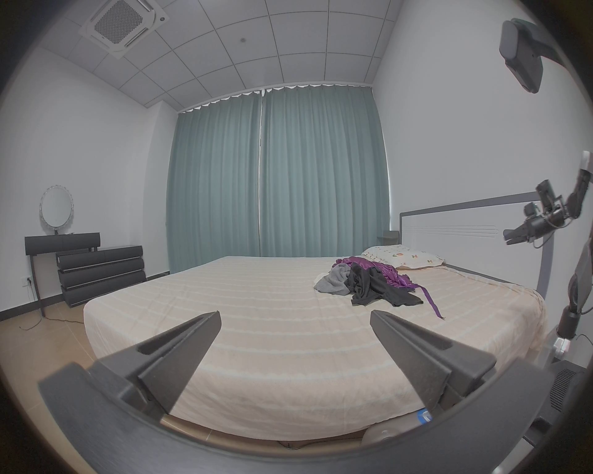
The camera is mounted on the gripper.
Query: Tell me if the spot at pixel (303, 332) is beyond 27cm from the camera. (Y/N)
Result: Y
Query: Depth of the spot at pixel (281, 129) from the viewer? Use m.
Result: 1.935
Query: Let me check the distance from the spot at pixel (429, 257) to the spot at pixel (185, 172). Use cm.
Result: 316.4
